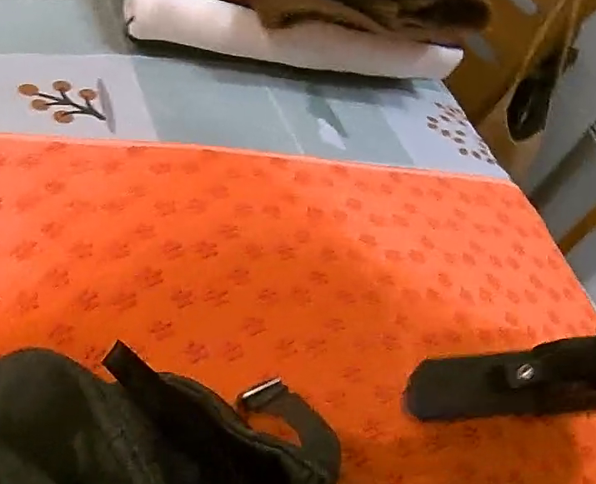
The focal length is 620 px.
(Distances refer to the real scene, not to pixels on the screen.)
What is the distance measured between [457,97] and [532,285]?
69.2 centimetres

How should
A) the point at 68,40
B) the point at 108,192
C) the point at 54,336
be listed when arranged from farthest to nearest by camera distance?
the point at 68,40
the point at 108,192
the point at 54,336

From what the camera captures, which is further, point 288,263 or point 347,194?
point 347,194

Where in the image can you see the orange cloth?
(140, 264)

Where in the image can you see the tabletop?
(214, 107)

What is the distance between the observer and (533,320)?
1.292 feet

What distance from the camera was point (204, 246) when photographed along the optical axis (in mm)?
316

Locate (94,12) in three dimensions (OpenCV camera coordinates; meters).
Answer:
(-0.149, -0.177, 0.432)

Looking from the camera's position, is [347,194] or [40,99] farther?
[347,194]

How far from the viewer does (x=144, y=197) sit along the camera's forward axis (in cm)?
32.2

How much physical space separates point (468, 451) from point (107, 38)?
1.160ft

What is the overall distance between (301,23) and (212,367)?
0.26 meters

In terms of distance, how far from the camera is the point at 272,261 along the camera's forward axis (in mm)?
328

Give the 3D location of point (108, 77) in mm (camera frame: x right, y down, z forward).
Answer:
(-120, -110, 384)

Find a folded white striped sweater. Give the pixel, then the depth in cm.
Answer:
[222, 15], 39.9 cm

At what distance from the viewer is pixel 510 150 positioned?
0.88 metres

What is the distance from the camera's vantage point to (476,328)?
36.3cm

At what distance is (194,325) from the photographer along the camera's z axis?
0.28 meters

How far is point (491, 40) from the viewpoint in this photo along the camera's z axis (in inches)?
39.68

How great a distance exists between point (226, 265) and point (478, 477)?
16.6 cm
